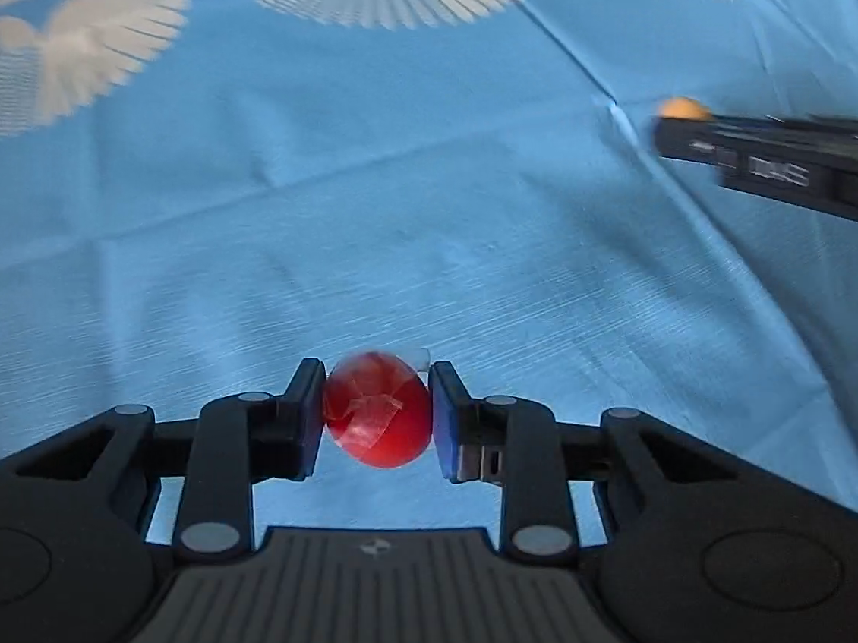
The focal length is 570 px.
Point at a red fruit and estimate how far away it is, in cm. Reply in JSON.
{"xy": [377, 402], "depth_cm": 13.7}
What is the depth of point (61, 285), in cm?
25.2
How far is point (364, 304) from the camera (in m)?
0.251
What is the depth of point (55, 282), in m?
0.253
